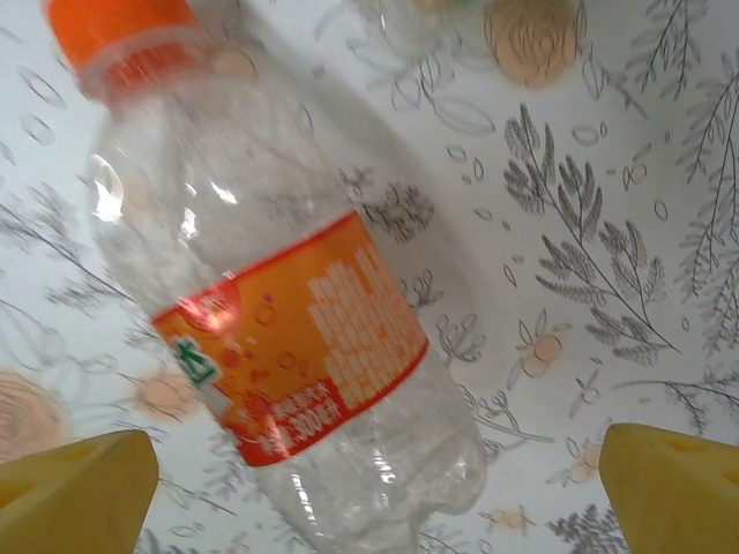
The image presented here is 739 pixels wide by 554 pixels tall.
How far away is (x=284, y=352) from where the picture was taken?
0.096 m

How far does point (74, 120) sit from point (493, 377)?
0.514ft

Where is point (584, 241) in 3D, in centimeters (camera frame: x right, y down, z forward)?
(7.2, -1.2, 15.3)

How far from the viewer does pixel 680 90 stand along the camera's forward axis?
14.2cm

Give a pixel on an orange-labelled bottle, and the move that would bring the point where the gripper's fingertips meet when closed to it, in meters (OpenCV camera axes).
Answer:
(289, 346), offset (-0.019, -0.021, 0.003)

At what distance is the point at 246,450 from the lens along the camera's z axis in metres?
0.102

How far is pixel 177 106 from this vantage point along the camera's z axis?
0.099 meters

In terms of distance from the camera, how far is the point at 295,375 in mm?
97

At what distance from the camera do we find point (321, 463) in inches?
4.03

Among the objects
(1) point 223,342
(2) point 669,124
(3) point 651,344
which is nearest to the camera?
(1) point 223,342

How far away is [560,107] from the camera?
0.139 metres

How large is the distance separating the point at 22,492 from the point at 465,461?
9.4 centimetres

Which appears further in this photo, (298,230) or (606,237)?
(606,237)

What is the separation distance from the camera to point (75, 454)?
0.257 ft

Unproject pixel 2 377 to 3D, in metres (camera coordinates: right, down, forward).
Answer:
(-0.120, 0.033, 0.145)

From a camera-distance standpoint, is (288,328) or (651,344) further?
(651,344)

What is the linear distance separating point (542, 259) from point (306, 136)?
0.287ft

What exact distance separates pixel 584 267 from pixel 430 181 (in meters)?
0.063
